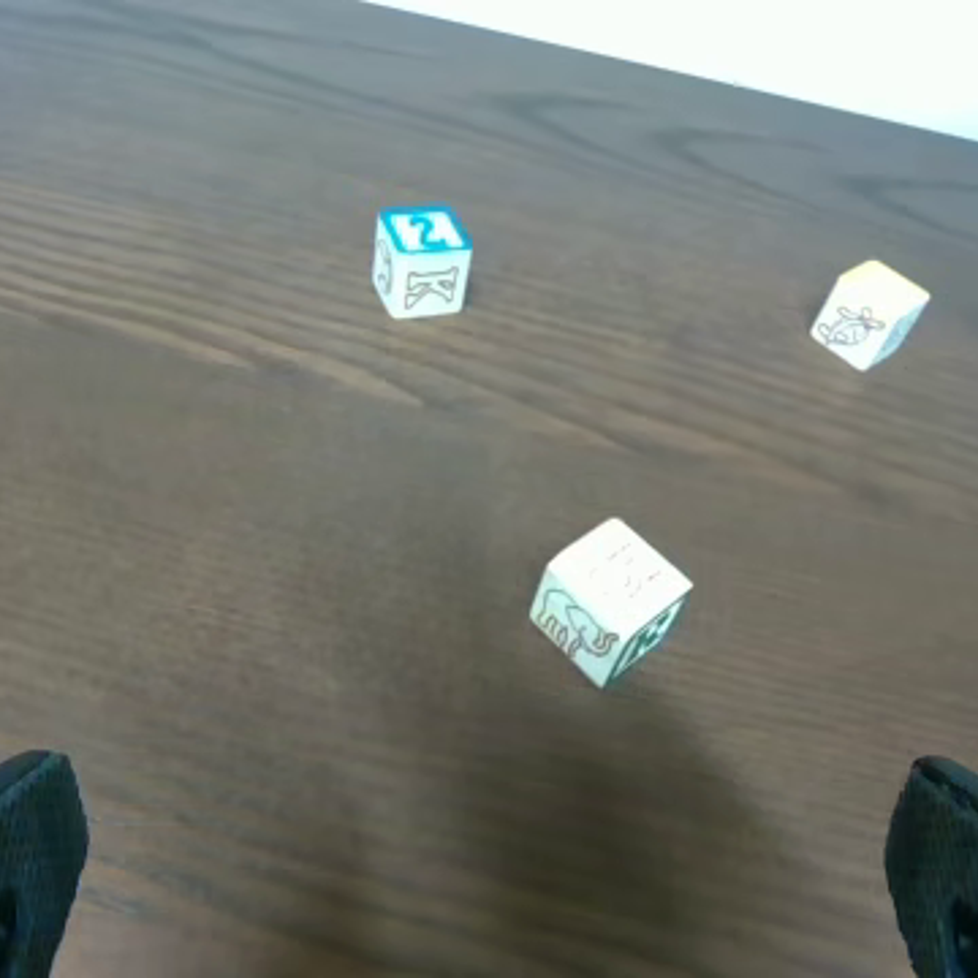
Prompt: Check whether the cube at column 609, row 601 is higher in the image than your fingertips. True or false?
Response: true

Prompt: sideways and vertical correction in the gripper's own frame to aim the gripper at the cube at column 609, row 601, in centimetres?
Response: right: 3.5 and down: 5.7

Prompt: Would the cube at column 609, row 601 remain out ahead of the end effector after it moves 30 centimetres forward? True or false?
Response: false

